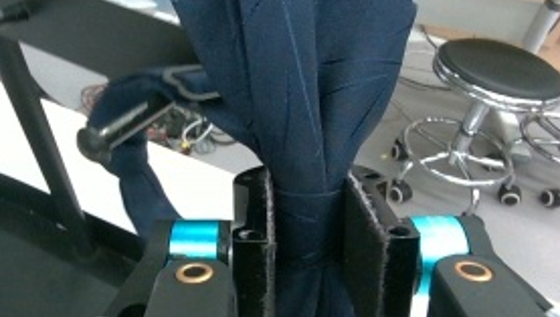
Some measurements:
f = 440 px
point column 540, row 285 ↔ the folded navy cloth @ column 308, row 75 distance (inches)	51.1
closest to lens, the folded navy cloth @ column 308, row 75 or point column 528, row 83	folded navy cloth @ column 308, row 75
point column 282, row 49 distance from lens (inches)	3.3
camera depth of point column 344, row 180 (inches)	3.8
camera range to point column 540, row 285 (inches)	45.0
